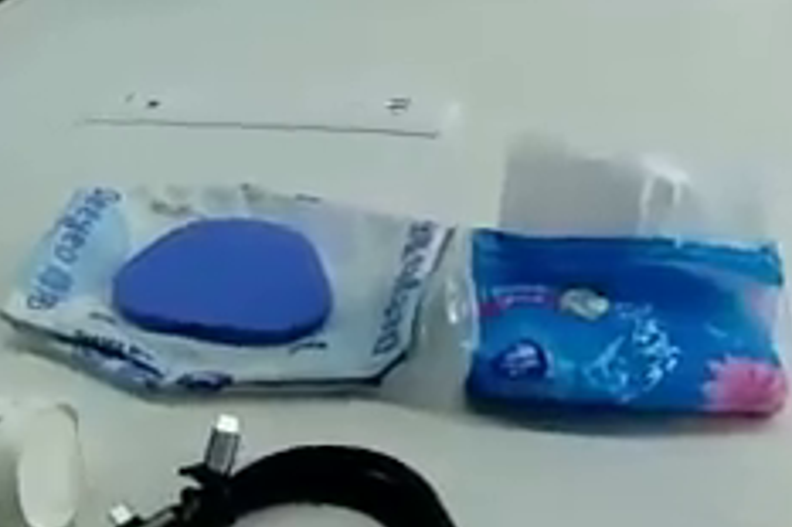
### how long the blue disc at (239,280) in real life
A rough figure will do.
Roughly 0.11m at its longest.

